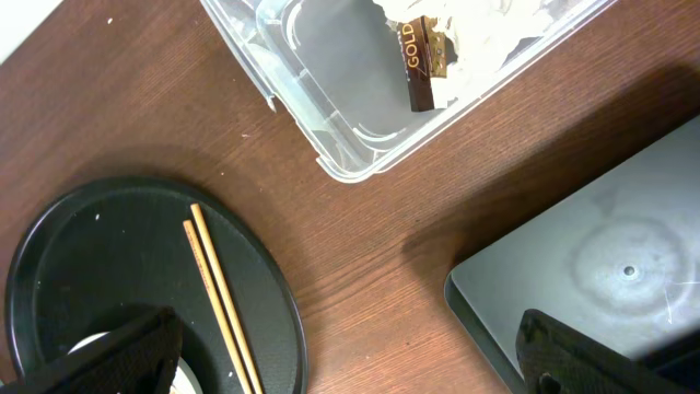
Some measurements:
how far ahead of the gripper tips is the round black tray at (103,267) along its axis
25.0 cm

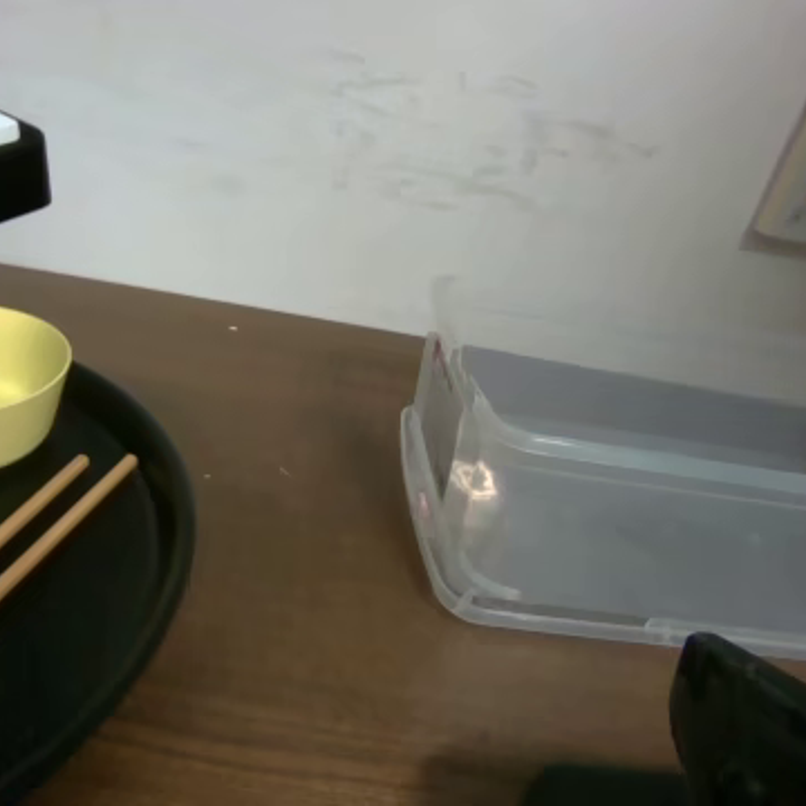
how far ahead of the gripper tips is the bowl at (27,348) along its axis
31.6 cm

